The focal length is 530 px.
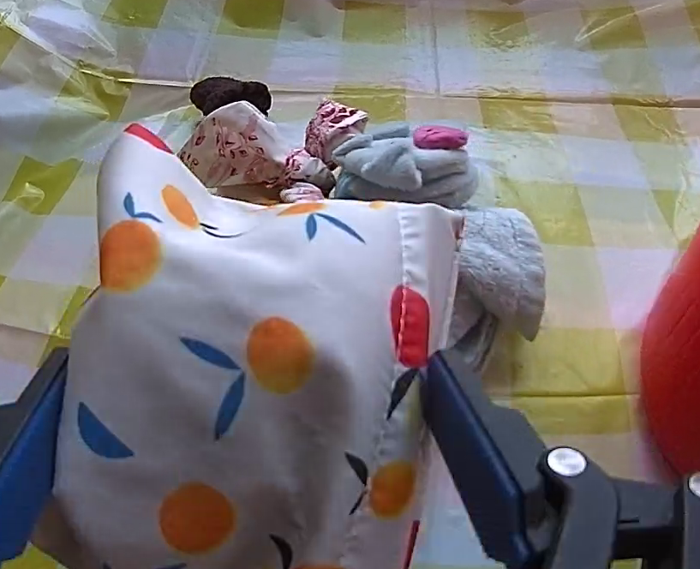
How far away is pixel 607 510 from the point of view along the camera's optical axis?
0.230 feet

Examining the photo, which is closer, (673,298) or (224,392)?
(224,392)

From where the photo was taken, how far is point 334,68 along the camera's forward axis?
15.98 inches

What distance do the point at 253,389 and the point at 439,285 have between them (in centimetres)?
5.1

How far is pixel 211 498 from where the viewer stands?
0.310 ft

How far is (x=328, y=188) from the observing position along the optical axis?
0.274m

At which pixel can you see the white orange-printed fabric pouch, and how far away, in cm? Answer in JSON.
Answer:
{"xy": [249, 411], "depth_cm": 9.7}

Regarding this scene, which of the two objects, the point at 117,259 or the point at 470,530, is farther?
the point at 470,530

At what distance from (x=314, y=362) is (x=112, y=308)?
4.2cm

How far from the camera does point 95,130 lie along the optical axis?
0.366 meters

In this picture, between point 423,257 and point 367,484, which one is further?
point 423,257

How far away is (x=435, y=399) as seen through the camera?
11.0 cm

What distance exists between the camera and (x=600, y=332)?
23.9 centimetres

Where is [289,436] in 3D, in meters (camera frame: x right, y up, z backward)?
(-0.011, -0.029, -0.098)

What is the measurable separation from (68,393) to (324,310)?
0.180 feet

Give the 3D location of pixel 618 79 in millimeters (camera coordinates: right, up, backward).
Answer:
(232, 159, -377)

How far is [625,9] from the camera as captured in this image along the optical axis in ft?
1.312

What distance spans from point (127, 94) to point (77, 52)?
0.213 feet
